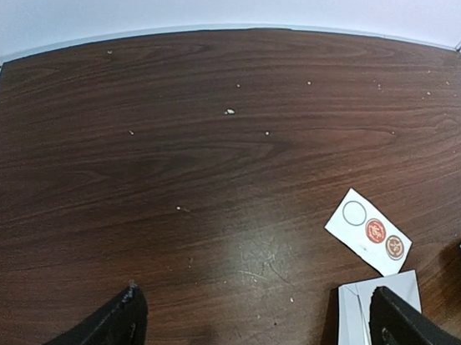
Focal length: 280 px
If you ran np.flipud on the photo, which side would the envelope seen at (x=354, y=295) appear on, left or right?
Right.
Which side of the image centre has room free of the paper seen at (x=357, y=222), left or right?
Left.
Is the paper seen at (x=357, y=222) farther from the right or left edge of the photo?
Left.
